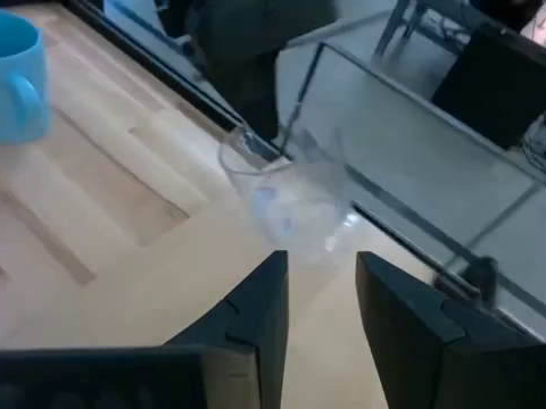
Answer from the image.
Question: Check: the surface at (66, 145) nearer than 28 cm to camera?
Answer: no

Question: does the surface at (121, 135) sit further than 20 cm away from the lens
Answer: yes

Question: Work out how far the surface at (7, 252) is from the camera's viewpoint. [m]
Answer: 0.319 m

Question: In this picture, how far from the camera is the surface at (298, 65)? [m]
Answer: 2.472 m

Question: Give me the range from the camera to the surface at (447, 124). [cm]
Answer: 239.3 cm

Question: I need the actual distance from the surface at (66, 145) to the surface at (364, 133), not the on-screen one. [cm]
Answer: 192.5 cm

